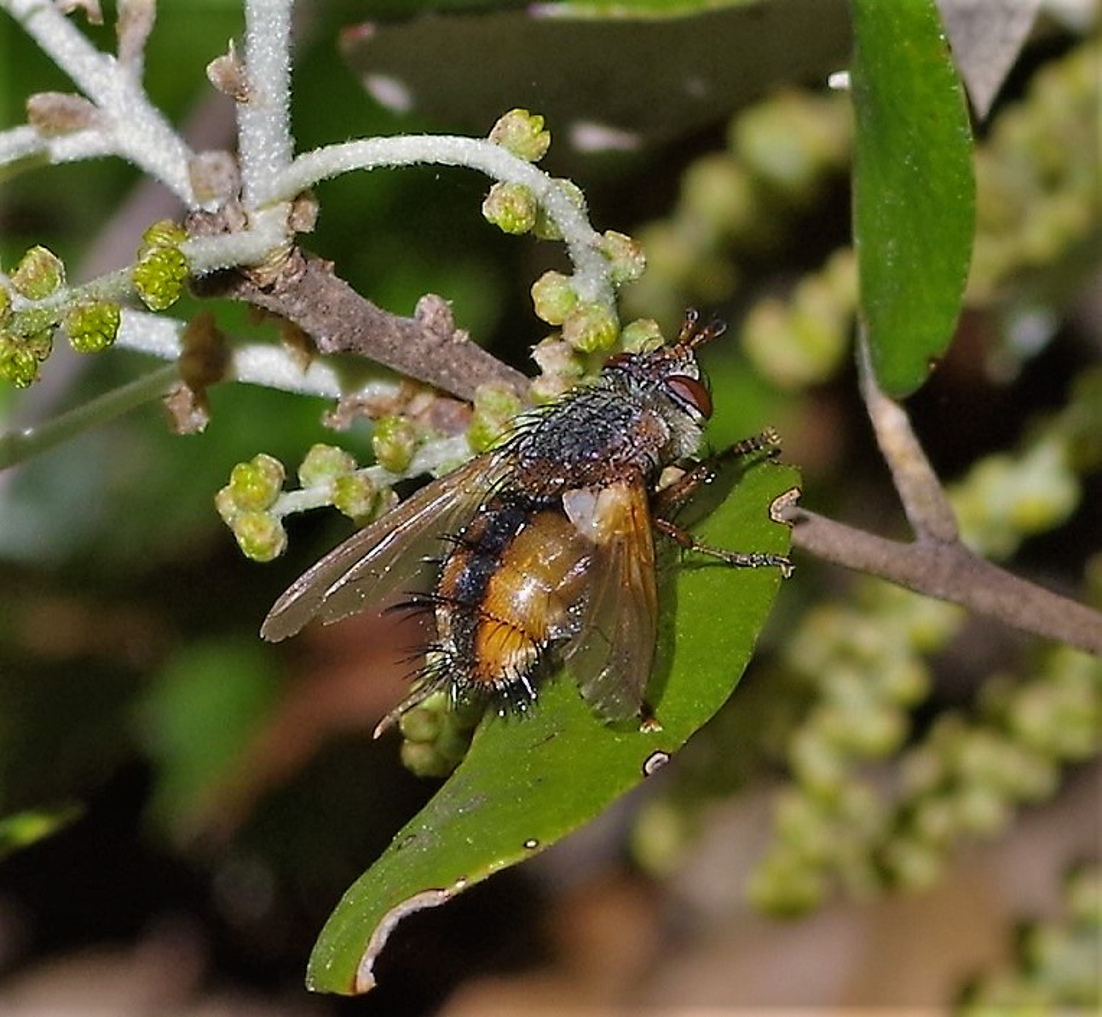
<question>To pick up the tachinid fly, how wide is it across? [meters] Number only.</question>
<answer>0.010</answer>
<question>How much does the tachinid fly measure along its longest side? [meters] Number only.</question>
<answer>0.017</answer>
